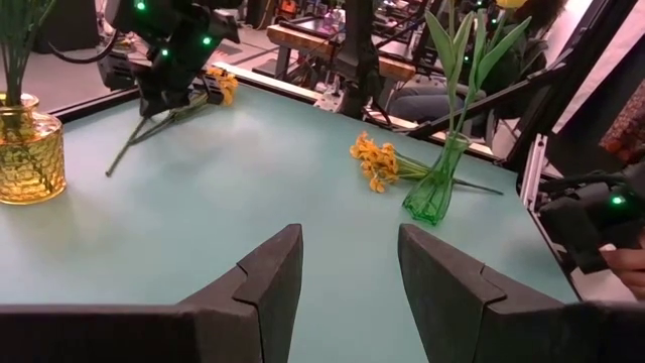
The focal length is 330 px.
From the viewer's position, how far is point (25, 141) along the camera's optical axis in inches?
11.98

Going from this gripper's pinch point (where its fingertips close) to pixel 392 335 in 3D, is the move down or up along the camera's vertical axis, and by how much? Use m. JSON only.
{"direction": "down", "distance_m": 0.124}

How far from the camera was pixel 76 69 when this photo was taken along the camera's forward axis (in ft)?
9.302

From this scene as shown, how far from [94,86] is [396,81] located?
8.032 ft

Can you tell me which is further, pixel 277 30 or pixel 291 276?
pixel 277 30

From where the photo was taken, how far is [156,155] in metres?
0.456

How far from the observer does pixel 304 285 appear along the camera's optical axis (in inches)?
13.08

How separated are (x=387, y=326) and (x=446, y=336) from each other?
265 millimetres

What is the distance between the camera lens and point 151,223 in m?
0.352

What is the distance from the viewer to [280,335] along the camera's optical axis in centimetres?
7.4

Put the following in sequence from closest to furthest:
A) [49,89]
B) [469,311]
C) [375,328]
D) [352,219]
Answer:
[469,311], [375,328], [352,219], [49,89]

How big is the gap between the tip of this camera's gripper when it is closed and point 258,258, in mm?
42

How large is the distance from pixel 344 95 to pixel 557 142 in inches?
130.02

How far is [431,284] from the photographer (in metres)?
0.080

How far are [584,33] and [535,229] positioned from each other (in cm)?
34.3

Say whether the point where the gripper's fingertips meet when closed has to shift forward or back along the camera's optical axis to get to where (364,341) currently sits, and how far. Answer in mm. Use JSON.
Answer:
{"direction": "forward", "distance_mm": 187}

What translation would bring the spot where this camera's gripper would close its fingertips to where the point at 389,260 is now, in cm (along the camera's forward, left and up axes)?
(28.4, -6.8, -7.3)

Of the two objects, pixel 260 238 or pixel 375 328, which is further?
pixel 260 238

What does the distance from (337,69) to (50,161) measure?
0.501m

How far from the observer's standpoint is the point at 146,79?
1.511 ft

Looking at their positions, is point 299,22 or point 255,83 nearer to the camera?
point 255,83

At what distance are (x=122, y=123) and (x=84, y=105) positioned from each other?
0.064 m

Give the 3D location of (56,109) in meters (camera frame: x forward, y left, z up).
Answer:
(0.467, 0.387, 0.109)

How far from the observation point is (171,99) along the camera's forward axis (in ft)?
1.640

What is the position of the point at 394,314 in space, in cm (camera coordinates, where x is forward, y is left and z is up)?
(33.0, -7.1, -13.1)

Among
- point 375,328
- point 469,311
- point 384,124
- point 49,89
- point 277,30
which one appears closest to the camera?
point 469,311

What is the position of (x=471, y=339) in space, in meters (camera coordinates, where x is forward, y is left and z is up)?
(0.065, -0.029, -0.031)
